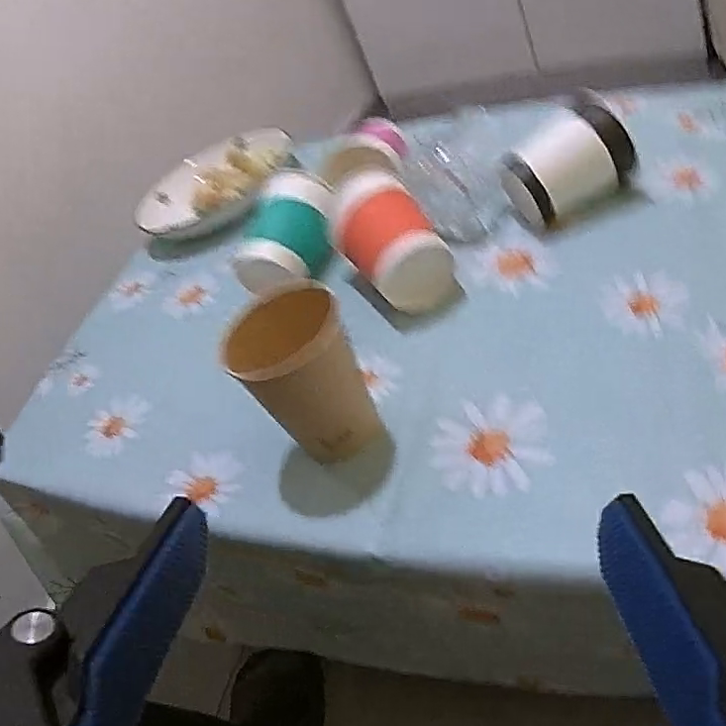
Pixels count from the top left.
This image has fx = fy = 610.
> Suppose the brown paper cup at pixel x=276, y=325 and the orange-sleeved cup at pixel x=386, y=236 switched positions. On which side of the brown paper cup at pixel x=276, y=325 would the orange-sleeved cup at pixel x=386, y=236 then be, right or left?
Left.
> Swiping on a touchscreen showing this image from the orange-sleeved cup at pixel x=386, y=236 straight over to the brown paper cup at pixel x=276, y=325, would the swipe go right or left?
Left.
